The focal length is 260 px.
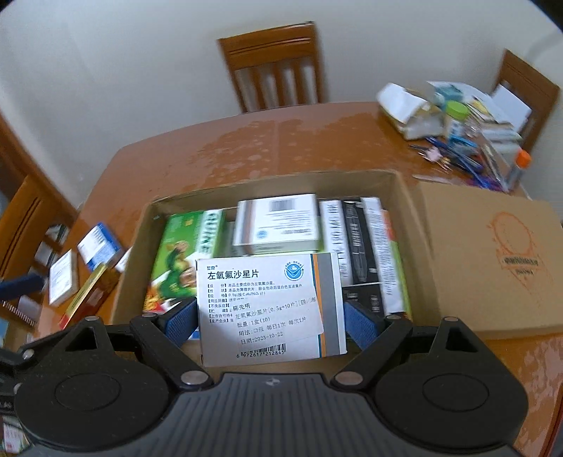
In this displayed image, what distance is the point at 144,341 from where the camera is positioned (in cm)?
7.0

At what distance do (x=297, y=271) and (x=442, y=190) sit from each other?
304 mm

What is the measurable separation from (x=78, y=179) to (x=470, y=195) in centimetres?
219.6

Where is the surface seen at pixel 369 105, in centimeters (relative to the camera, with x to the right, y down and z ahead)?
(22.8, -32.1, 52.8)

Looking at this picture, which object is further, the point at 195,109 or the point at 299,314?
the point at 195,109

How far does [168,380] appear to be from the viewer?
0.057 metres

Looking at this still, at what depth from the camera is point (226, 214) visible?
30.3cm

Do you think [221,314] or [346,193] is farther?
[346,193]

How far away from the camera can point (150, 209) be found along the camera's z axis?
0.294 meters

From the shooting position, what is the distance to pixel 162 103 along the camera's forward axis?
109.0 centimetres

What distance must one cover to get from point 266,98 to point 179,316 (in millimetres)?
1131

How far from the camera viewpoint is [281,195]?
11.51 inches

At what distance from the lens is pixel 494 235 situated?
0.839ft

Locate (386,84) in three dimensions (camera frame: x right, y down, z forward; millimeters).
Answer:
(510, -708, 947)

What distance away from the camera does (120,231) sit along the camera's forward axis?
43.7 centimetres

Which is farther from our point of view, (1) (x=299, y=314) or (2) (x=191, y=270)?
(2) (x=191, y=270)

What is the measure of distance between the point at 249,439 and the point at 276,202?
0.861 ft
